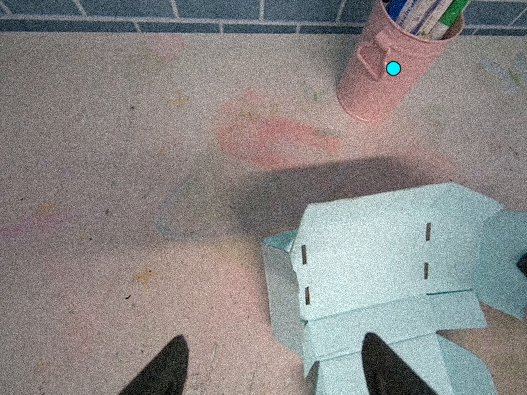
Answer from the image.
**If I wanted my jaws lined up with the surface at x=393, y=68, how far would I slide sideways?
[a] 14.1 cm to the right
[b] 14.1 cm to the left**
[a]

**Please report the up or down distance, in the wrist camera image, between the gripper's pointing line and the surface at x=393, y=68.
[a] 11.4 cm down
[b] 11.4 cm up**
[b]

